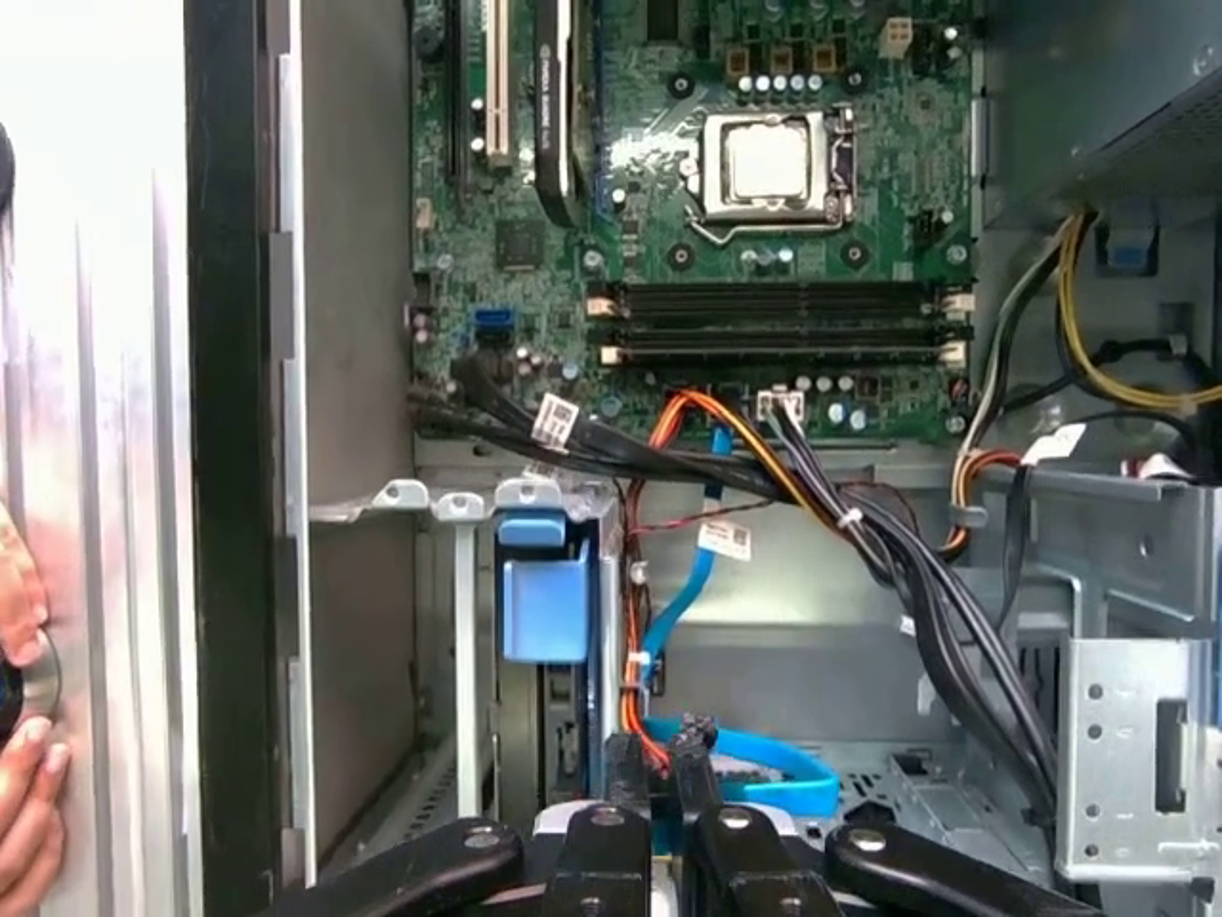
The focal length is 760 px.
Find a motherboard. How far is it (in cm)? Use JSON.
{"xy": [764, 213], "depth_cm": 32.3}
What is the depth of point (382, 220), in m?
0.302
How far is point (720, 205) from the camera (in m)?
0.324
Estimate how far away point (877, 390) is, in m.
0.320
